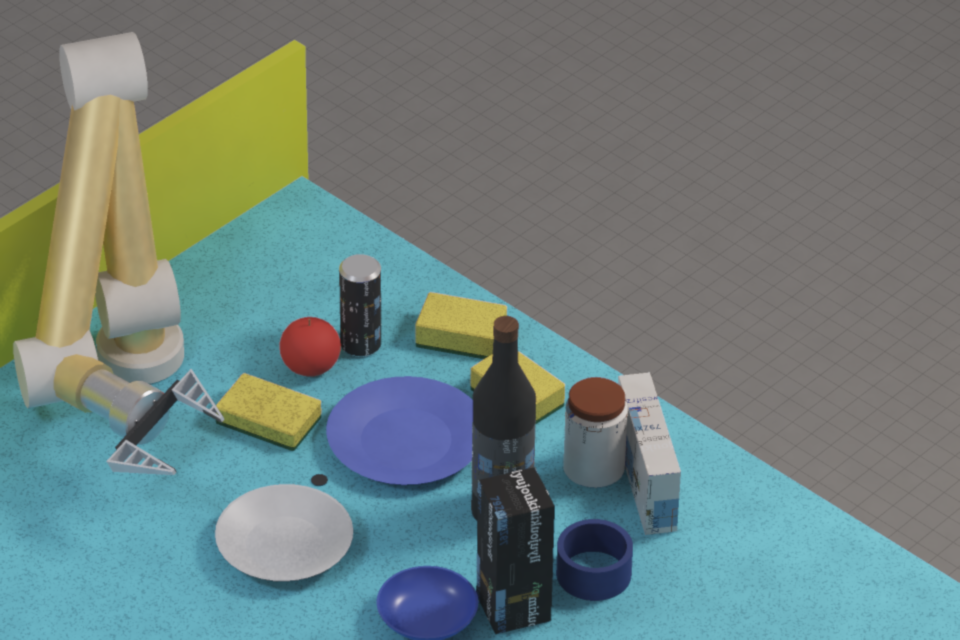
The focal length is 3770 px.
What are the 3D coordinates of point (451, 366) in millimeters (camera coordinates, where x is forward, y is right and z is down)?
(4811, -36, 59)

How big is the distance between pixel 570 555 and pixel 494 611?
0.158 metres

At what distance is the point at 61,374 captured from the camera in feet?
15.165

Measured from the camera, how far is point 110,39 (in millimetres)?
4637

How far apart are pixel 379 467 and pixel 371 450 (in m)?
0.036

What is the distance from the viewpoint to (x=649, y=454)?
454.6 centimetres

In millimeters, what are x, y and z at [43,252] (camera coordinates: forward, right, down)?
(4754, -551, -85)

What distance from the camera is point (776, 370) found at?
19.820 ft

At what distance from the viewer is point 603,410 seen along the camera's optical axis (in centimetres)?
456.6

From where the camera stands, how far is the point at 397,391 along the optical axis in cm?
475.5

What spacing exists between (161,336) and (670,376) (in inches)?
56.68

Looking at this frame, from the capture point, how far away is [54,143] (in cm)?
646.0

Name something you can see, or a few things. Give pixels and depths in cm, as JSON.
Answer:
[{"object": "bowl", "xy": [427, 602], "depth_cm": 448.7}, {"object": "box", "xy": [515, 550], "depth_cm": 437.2}]

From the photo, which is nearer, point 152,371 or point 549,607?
point 549,607

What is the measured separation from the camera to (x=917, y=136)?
6502 mm

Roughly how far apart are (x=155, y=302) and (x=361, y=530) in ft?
1.325

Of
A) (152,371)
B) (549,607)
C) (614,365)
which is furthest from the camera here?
(614,365)
